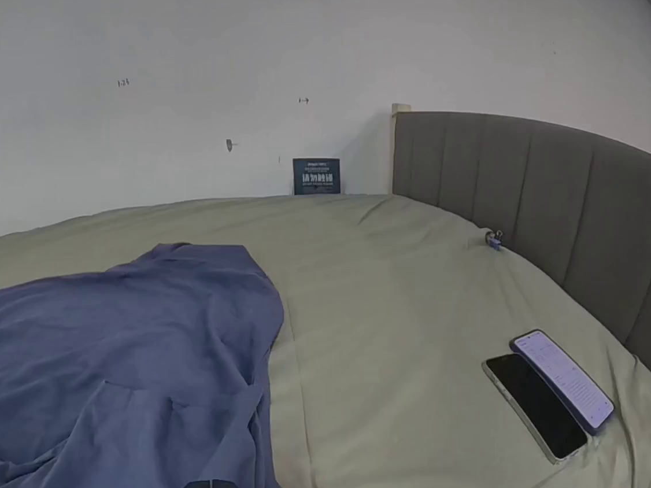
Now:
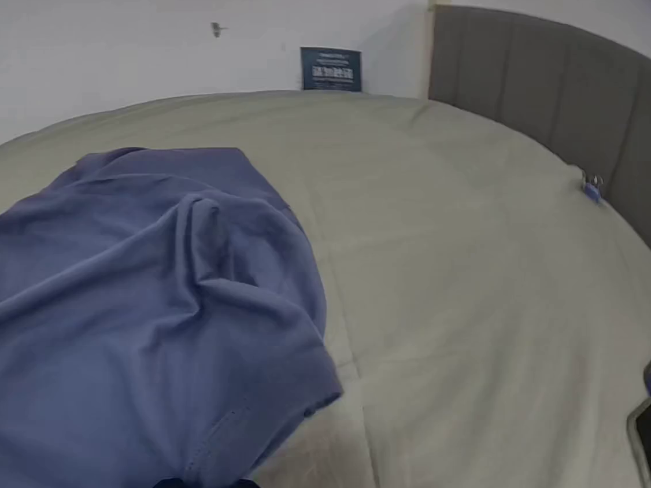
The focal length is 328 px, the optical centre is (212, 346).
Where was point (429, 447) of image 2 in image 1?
[326, 362]
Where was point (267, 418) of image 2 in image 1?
[255, 348]
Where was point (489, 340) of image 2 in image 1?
[366, 327]
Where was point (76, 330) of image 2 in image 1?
[169, 324]
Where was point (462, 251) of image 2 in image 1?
[362, 292]
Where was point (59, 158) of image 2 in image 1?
[123, 241]
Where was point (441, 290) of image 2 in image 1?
[343, 309]
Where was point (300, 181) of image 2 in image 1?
[278, 265]
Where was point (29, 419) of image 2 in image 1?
[149, 355]
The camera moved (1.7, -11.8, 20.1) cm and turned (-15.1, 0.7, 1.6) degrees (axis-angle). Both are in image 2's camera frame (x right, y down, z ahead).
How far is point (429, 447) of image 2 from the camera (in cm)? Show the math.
Same point in image 1: (326, 362)
Lens distortion: too large to triangulate
Estimated depth ≈ 12.1 cm
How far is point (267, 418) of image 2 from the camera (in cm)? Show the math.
Same point in image 1: (255, 348)
Lens distortion: small
Corrected for the turn = (255, 348) rotated by (15.1, -0.7, -1.6) degrees = (251, 259)
Parallax in y = 259 − 418 = -159 px
Pixels from centre = 259 − 346 = -87 px
Depth = (focal length × move down − pixels from centre × move ahead) ÷ parallax = (328 × (-11.8) − (-87) × 20.1) ÷ (-159) = (-3870.4 − (-1748.7)) ÷ (-159) = -2121.7 ÷ (-159) = 13.3 cm
